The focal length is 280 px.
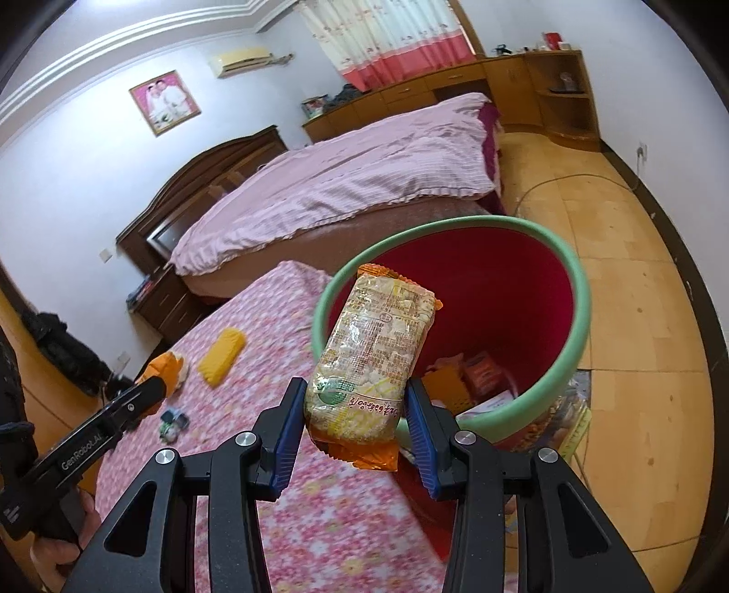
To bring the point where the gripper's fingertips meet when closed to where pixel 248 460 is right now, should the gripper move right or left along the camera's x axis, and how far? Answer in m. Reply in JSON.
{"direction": "left", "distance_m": 0.033}

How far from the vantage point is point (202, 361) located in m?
0.344

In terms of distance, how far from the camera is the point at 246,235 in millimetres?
1151

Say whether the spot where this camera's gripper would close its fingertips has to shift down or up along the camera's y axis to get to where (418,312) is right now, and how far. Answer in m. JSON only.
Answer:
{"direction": "up", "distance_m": 0.036}

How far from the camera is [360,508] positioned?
0.151 meters

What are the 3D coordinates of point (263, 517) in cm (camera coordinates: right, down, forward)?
(-7.5, 16.1, 17.0)

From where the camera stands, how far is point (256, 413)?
25.6 cm

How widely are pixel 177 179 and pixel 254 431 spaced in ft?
8.527

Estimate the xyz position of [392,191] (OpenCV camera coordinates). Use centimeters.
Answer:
(9.2, -32.2, 70.4)

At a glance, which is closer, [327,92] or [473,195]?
[473,195]

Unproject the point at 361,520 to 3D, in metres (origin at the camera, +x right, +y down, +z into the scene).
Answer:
(0.002, 0.133, 0.145)

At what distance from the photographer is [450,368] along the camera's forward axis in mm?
386

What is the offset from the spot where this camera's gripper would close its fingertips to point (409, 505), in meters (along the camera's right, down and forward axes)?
(0.033, 0.091, 0.024)

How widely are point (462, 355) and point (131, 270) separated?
2326mm

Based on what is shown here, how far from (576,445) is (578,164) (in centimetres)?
189.5

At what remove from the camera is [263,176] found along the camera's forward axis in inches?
81.67

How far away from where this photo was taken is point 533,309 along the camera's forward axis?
280mm

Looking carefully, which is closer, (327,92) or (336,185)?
(336,185)

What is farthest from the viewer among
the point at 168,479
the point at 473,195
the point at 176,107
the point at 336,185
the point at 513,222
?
the point at 176,107

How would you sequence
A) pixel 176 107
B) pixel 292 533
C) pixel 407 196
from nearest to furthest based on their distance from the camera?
pixel 292 533 → pixel 407 196 → pixel 176 107

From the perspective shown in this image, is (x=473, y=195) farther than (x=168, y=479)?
Yes

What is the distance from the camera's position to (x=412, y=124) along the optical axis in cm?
122.3

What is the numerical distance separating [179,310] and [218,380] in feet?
5.815

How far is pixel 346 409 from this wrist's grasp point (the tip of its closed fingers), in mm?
24

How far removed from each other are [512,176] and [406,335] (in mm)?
1866

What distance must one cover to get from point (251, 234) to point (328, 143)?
143.8cm

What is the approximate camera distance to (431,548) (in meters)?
0.122
